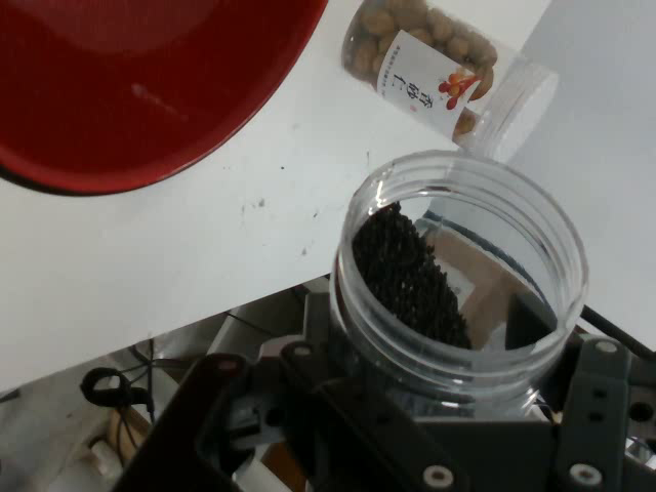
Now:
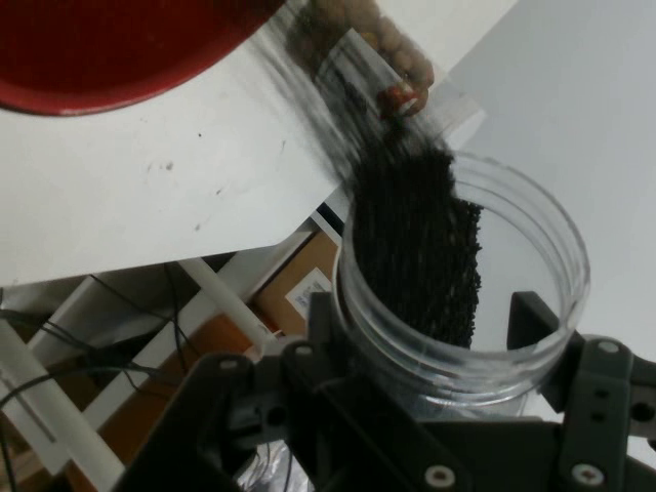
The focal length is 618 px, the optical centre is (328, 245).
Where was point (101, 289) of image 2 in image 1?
[242, 324]
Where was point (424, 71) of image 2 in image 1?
[484, 50]
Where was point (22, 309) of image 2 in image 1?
[178, 354]
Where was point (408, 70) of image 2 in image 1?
[466, 54]
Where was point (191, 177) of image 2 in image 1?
[284, 208]
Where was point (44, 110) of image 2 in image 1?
[118, 186]
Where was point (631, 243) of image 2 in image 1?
out of view
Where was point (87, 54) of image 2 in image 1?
[148, 127]
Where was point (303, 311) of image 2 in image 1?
hidden
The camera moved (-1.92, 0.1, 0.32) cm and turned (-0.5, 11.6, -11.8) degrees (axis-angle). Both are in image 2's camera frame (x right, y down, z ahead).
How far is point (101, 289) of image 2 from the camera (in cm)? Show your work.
In image 1: (242, 324)
Lens distortion: small
Corrected for the turn = (242, 324) rotated by (0.5, -11.6, 11.8) degrees = (95, 289)
Parallax in x = 95 - 101 = -6 px, too small to triangulate
Depth: about 134.6 cm
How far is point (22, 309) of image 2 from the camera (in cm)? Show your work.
In image 1: (178, 354)
Lens distortion: small
Corrected for the turn = (178, 354) rotated by (0.5, -11.6, 11.8) degrees = (17, 308)
Parallax in x = 17 - 22 = -5 px, too small to triangulate
Depth: about 129.7 cm
